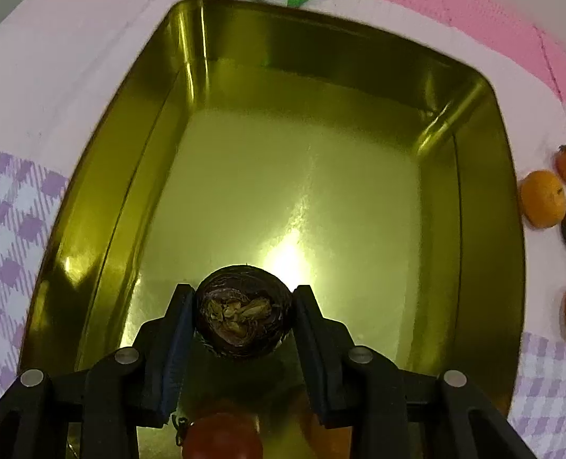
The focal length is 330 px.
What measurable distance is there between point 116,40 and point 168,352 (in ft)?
0.684

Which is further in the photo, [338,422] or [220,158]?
[220,158]

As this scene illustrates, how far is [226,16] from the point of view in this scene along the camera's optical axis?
14.0 centimetres

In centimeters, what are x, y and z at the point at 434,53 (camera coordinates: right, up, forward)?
(8.3, 9.0, 14.0)

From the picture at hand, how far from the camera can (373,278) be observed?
5.87 inches

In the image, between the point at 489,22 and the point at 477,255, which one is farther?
the point at 489,22

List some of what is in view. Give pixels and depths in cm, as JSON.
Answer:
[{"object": "red tomato-like fruit", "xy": [223, 446], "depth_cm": 9.7}, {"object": "orange fruit", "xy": [331, 443], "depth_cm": 10.1}, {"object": "dark wrinkled fruit", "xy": [244, 312], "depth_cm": 10.9}, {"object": "gold tin", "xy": [487, 190], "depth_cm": 14.2}]

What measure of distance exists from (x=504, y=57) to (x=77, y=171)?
35.5 cm

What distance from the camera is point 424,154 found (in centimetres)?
17.5

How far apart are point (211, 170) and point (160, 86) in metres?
0.051

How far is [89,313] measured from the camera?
0.122 meters

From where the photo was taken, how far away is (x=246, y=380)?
12.8 centimetres

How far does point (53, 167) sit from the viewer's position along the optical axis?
14.2 cm

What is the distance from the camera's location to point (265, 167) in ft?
0.518

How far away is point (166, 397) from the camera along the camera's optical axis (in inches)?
2.70

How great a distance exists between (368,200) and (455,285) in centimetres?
6.6

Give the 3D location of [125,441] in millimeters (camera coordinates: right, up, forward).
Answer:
(-29, -42, 48)

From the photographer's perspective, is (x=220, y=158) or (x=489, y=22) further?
(x=489, y=22)
